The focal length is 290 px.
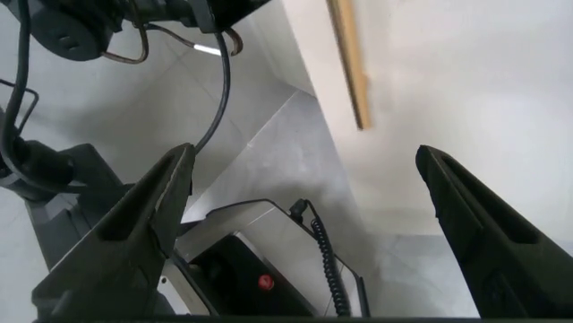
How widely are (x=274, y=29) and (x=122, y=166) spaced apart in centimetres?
51.7

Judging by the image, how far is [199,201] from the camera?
3.318 feet

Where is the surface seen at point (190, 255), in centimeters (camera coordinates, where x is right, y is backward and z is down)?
(-22.1, -67.6, 21.9)

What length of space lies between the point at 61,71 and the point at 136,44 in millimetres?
148

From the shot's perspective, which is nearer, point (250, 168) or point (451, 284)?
point (451, 284)

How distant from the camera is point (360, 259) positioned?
0.718m

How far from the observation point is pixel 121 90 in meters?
0.633

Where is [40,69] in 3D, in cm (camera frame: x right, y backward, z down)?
(-44.6, -52.6, -16.6)

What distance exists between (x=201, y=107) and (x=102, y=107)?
0.233 metres

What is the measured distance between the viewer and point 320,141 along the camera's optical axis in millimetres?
901

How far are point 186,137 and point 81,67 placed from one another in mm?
297

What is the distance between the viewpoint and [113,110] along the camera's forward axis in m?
0.650

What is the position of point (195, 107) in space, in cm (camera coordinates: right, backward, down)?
(-23.8, -77.0, -14.1)

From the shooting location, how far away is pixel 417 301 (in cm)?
63.3

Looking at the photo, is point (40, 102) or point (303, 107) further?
point (303, 107)

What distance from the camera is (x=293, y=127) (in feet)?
3.149

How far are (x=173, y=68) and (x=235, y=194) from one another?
0.439 metres

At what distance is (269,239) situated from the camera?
0.714 m

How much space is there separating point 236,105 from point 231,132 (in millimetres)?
89

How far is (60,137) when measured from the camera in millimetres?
614
